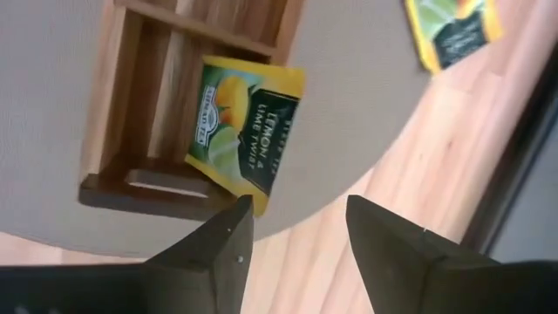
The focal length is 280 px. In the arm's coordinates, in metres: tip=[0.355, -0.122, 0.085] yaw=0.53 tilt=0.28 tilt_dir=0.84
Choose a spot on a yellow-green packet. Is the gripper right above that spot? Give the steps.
Yellow-green packet: pixel (246, 130)
Going straight down, the gripper lands at: (258, 149)
Gap right in the image ≈ -0.016 m
Gap up in the image ≈ 0.023 m
Image right, in the arm's axes = (cos(yaw), sin(yaw)) = (cos(0.53), sin(0.53)) = (0.863, 0.506)
Image up, in the arm's axes = (-sin(yaw), cos(yaw)) = (-0.506, 0.863)
Move = gap right × image right + gap up × image up = -0.016 × (0.863, 0.506) + 0.023 × (-0.506, 0.863) = (-0.025, 0.012) m
New position = tip + move = (0.355, -0.122) + (-0.025, 0.012) = (0.330, -0.110) m
Distance to move = √((-0.025)² + 0.012²) = 0.028 m
Lined up (within 0.02 m)? 0.028 ≥ 0.02, so no
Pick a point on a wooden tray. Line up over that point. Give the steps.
Wooden tray: pixel (132, 105)
Going straight down, the gripper lands at: (258, 149)
Gap right in the image ≈ -0.074 m
Gap up in the image ≈ 0.033 m
Image right, in the arm's axes = (cos(yaw), sin(yaw)) = (cos(0.53), sin(0.53)) = (0.863, 0.506)
Image up, in the arm's axes = (-sin(yaw), cos(yaw)) = (-0.506, 0.863)
Move = gap right × image right + gap up × image up = -0.074 × (0.863, 0.506) + 0.033 × (-0.506, 0.863) = (-0.081, -0.009) m
New position = tip + move = (0.355, -0.122) + (-0.081, -0.009) = (0.274, -0.131) m
Distance to move = √((-0.081)² + (-0.009)²) = 0.081 m
Already lined up (within 0.02 m)? 0.081 ≥ 0.02, so no
